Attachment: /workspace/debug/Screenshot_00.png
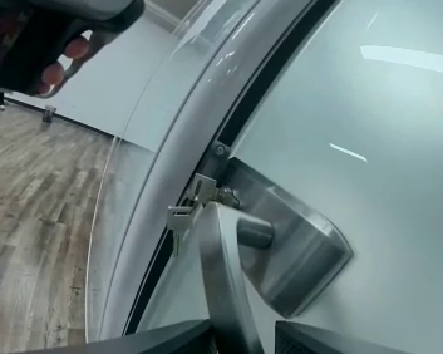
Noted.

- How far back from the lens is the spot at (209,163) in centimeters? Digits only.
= 22.9
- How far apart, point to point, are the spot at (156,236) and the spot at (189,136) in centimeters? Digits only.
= 14.0
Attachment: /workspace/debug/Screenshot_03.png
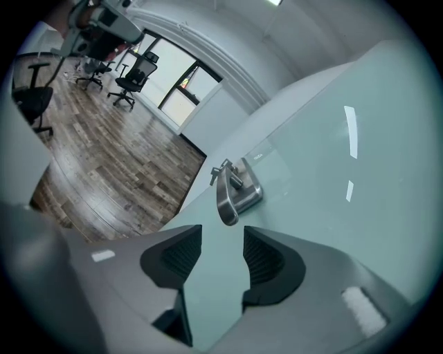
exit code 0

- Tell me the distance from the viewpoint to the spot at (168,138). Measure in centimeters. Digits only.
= 203.5
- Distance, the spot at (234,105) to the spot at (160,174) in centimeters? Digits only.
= 201.6
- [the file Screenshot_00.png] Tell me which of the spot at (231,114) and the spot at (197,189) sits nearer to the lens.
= spot at (197,189)
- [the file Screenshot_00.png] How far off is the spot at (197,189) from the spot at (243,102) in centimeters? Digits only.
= 11.6
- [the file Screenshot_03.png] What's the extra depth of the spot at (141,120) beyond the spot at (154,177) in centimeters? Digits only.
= 38.5
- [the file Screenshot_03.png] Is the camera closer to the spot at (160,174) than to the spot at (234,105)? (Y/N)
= Y
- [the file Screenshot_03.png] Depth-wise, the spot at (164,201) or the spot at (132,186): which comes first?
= spot at (132,186)
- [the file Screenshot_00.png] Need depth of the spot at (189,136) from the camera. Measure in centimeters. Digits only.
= 22.2
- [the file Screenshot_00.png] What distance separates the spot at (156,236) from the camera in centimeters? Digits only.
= 25.0
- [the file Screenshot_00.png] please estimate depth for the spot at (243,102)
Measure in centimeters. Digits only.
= 22.3
